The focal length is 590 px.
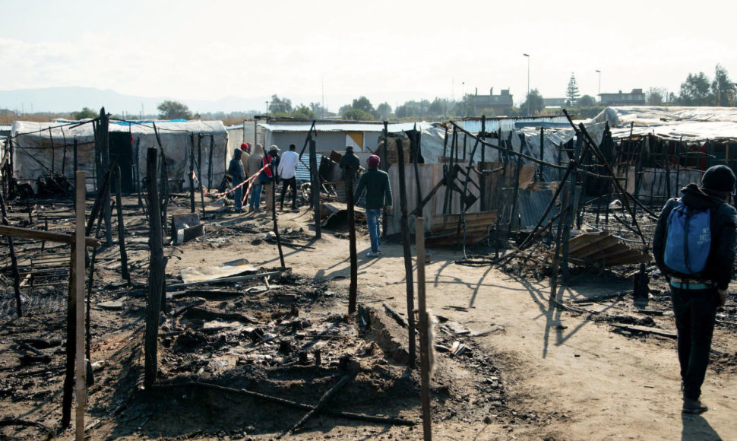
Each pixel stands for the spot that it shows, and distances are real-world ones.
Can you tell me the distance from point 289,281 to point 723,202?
604cm

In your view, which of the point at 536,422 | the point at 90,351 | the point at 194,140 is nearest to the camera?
the point at 536,422

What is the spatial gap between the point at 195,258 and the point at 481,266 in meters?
5.16

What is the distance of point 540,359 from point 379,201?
18.4ft

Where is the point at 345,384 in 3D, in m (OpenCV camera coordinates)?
(-0.19, 1.37, 4.99)

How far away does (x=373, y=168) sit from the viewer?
11.0 meters

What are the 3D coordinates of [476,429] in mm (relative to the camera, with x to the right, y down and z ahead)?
(807, 1571, 4465)

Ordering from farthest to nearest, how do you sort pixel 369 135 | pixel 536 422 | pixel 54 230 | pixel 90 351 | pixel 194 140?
pixel 369 135 → pixel 194 140 → pixel 54 230 → pixel 90 351 → pixel 536 422

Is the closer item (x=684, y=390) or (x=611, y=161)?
(x=684, y=390)

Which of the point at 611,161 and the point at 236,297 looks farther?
the point at 611,161

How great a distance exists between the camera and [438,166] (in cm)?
1285

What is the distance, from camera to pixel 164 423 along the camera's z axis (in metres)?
4.67

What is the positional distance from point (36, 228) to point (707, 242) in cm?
1344

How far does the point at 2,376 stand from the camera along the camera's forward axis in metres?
5.61

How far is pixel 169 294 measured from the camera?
8.15m

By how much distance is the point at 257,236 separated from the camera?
1296 centimetres

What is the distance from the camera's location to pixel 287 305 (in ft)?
26.0

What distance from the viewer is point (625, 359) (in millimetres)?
5762

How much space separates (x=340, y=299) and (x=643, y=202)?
1503 centimetres

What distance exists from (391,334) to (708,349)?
9.04 ft

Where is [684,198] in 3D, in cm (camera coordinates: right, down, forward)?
(249, -18, 470)

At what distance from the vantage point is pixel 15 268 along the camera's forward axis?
7051 millimetres

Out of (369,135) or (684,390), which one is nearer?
(684,390)
